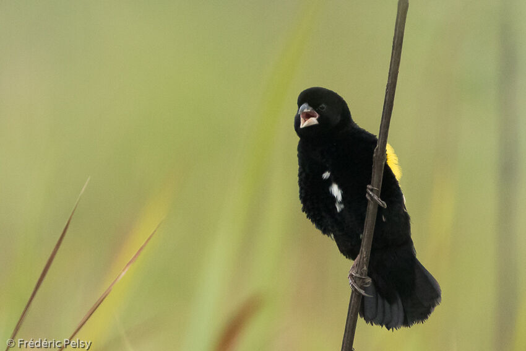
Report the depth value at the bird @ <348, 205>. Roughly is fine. About 0.41 metres
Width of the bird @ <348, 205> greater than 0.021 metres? Yes
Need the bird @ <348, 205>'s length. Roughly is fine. About 0.14 metres
